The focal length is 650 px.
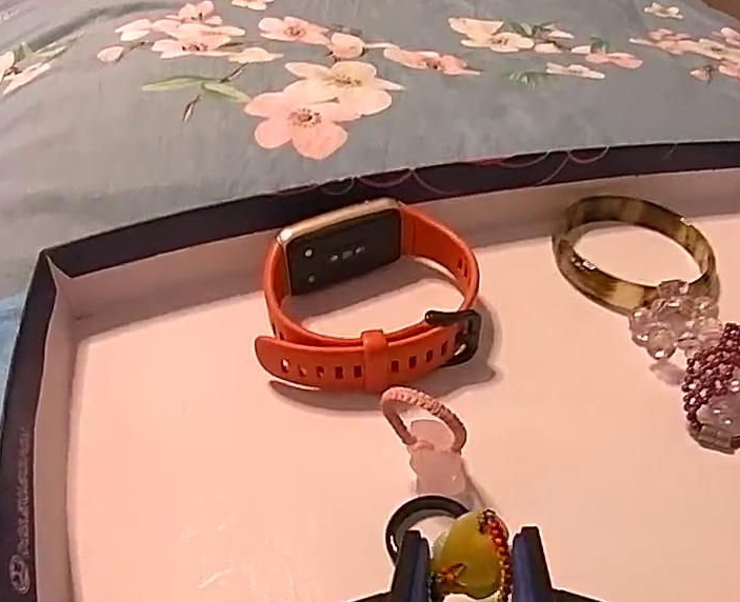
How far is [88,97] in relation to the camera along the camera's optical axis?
0.463 meters

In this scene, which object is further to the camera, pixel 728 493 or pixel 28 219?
pixel 28 219

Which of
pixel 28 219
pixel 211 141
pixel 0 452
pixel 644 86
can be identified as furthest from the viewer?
pixel 644 86

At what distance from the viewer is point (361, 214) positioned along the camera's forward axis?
0.686 feet

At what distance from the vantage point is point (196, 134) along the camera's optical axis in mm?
420

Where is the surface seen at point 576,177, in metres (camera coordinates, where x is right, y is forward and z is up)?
(0.077, 0.237, 0.049)

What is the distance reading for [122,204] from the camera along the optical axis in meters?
0.382

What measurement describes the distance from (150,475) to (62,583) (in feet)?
0.130

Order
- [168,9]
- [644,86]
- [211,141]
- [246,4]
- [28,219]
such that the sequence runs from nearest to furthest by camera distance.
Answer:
[28,219] < [211,141] < [644,86] < [168,9] < [246,4]

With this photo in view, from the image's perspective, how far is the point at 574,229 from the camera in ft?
0.793

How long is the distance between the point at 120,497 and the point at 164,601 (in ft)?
0.113

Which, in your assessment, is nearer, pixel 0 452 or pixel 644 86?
pixel 0 452

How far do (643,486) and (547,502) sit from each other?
0.027 m

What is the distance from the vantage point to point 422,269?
22.4 cm

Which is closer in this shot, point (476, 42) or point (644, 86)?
point (644, 86)

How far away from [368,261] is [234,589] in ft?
0.382

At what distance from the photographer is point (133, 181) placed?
1.287 feet

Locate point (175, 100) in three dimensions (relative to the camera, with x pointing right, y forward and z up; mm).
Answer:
(-145, 448, 149)

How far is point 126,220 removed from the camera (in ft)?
1.236

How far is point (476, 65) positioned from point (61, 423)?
54.0 cm

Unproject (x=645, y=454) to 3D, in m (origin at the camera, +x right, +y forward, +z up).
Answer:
(0.075, 0.163, -0.041)

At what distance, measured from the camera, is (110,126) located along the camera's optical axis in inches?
16.82
